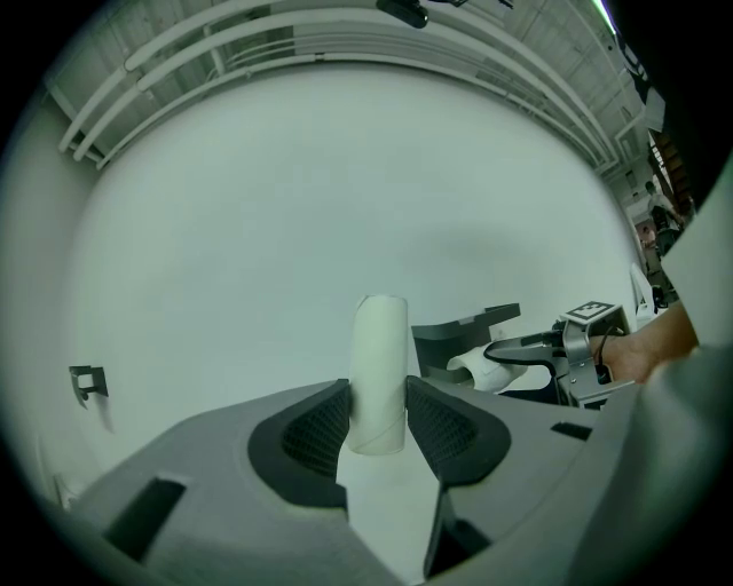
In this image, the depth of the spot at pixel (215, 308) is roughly 9.9 inches.
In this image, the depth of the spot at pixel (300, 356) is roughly 10.2 inches.
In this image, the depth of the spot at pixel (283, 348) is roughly 10.2 inches.
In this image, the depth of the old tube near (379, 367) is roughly 4.0 inches.
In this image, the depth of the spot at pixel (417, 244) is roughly 13.0 inches.
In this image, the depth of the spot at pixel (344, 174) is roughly 13.6 inches.
